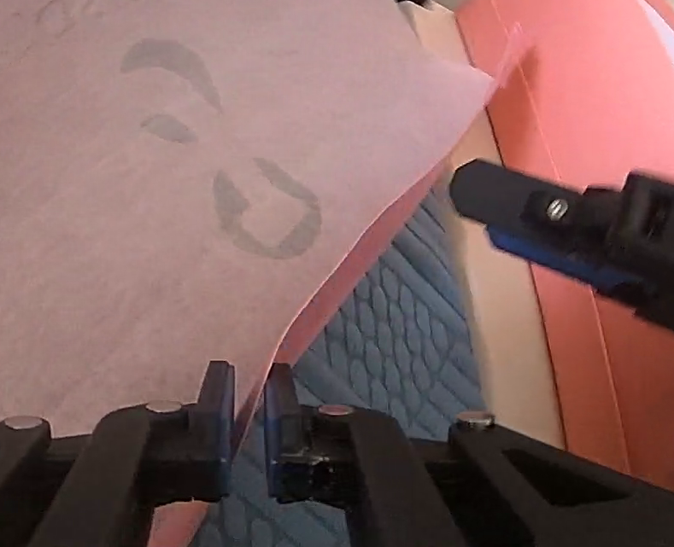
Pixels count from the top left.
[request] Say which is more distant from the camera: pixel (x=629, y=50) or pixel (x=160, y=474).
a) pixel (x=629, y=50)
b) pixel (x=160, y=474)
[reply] a
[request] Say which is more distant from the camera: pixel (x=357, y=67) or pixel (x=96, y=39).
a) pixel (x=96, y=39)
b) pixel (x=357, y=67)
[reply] b
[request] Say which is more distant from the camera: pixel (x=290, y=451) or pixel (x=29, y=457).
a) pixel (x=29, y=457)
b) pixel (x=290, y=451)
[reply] b
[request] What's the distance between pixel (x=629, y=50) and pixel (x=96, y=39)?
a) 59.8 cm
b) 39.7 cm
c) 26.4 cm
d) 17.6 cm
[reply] c
